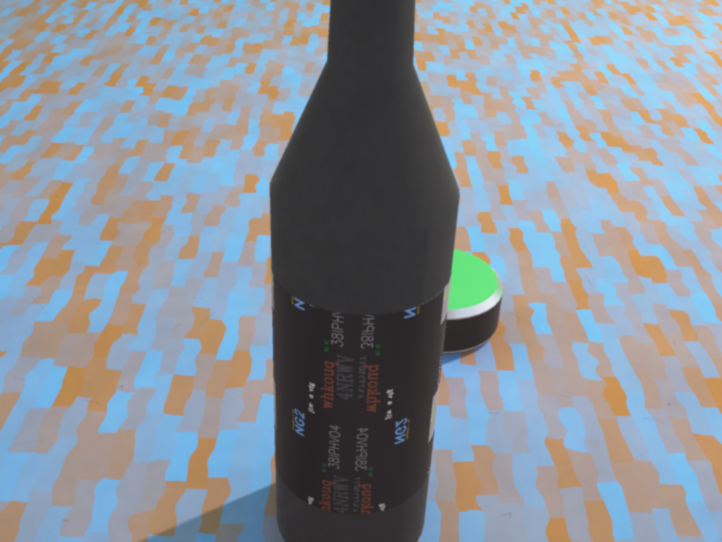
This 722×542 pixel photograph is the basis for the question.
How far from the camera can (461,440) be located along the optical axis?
498 millimetres

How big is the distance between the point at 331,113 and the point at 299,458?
15.9 cm

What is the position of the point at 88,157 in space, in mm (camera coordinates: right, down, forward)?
(-247, -103, 793)

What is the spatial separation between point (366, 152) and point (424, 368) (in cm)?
10.1

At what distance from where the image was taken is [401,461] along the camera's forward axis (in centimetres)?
38.7

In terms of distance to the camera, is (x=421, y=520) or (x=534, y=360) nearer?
(x=421, y=520)

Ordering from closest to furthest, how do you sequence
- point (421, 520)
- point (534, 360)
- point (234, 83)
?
1. point (421, 520)
2. point (534, 360)
3. point (234, 83)

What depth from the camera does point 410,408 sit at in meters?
0.373

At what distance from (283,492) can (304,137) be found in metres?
0.179

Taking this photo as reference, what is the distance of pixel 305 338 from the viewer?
0.352 metres

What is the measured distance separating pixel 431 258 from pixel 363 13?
0.310ft

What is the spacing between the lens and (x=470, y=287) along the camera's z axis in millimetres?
568

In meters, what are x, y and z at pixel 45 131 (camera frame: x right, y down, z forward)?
(-0.302, -0.133, 0.837)

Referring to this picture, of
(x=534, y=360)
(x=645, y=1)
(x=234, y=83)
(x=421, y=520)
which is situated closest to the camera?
(x=421, y=520)

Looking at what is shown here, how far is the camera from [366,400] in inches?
14.20

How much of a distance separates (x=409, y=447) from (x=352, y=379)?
0.052 metres

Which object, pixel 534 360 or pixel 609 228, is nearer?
pixel 534 360

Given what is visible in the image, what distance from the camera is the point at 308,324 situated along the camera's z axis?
0.347 metres

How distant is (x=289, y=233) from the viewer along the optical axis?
333mm

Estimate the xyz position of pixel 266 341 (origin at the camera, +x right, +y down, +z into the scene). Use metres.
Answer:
(-0.061, 0.046, 0.570)

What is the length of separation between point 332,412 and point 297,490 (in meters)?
0.058

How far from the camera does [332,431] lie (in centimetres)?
37.1
